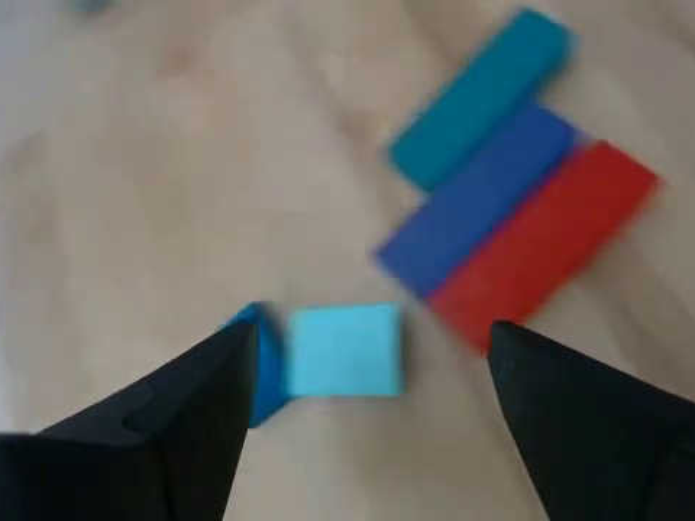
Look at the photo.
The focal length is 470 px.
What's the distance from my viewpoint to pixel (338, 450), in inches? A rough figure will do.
Approximately 6 in.
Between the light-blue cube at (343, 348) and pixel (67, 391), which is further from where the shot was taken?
Pixel (67, 391).
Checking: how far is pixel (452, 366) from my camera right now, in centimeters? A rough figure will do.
Approximately 15 cm.
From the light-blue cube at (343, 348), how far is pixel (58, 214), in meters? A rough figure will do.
Approximately 0.17 m.
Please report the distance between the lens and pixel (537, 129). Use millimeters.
Approximately 152 mm.
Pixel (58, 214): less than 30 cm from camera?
Yes.
